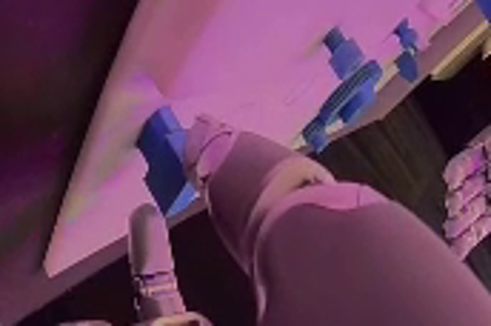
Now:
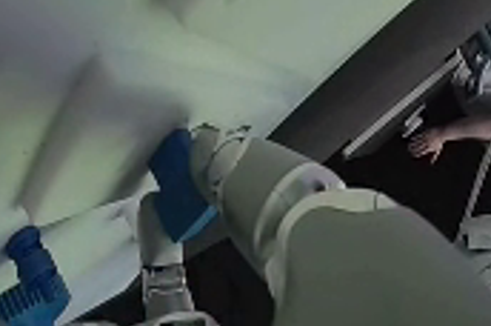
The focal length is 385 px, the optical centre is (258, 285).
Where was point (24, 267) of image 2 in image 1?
[405, 37]
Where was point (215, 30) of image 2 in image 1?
out of view
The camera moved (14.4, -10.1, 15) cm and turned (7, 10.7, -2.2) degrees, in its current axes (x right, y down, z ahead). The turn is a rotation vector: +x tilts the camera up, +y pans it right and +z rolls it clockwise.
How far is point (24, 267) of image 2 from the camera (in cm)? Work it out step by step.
Match in image 1: (405, 37)
Lens distortion: too large to triangulate
Estimated depth ≈ 12.1 cm
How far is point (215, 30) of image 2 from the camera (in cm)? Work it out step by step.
Match in image 1: out of view, so can't triangulate
Estimated depth ≈ 9.1 cm
